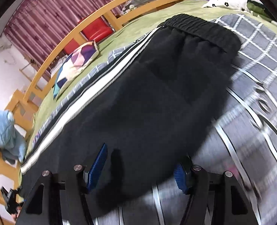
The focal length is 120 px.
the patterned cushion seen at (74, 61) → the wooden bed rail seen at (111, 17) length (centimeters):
44.0
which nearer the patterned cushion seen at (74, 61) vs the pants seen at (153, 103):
pants
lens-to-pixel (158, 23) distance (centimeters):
40.4
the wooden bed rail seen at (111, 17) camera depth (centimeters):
60.6
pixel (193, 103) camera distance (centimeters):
11.0
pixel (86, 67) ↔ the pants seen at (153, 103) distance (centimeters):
51.4
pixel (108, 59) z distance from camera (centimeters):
34.3
